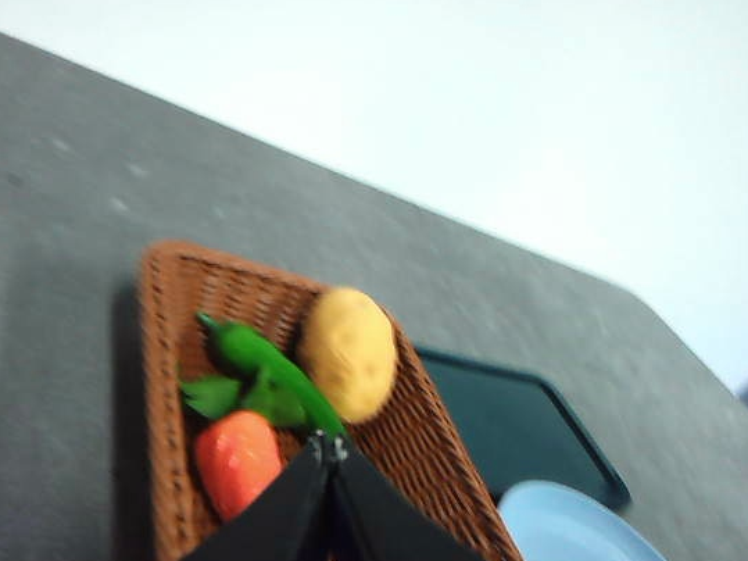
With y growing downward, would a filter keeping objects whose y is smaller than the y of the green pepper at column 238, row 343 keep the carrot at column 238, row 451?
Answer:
no
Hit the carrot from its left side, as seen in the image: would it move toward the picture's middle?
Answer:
yes
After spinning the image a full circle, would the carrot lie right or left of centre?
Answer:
left
